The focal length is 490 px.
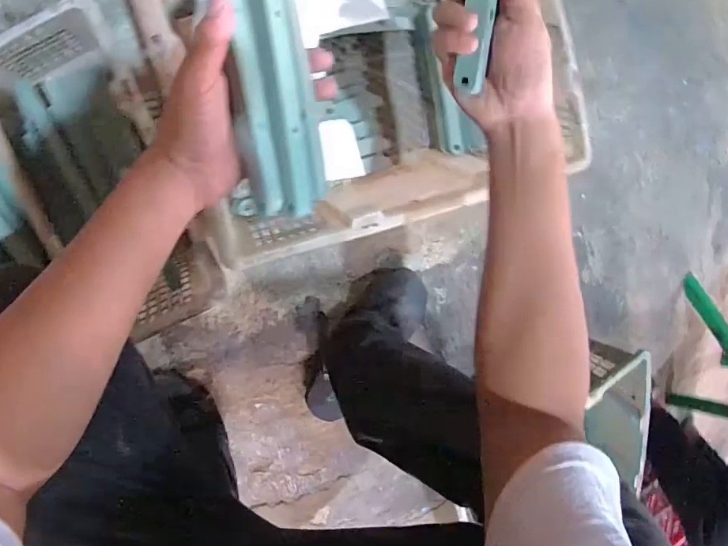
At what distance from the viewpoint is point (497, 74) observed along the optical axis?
340 millimetres

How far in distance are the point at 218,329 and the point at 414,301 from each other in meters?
0.292

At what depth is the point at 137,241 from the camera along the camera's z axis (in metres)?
0.280

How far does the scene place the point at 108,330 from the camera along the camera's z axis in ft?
0.897

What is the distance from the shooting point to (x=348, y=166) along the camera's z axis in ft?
1.907

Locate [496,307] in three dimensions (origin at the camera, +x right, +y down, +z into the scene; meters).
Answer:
(0.102, 0.024, 0.363)

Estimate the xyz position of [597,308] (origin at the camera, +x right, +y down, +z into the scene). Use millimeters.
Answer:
(471, 56, 893)

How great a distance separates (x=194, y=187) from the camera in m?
0.305

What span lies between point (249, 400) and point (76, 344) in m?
0.487

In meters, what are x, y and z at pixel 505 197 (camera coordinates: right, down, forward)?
(0.110, -0.057, 0.360)

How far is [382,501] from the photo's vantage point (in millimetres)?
899

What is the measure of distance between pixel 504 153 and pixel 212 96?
0.705 feet

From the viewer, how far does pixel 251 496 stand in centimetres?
77.4

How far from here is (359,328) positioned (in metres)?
0.633

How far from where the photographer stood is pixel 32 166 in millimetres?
439
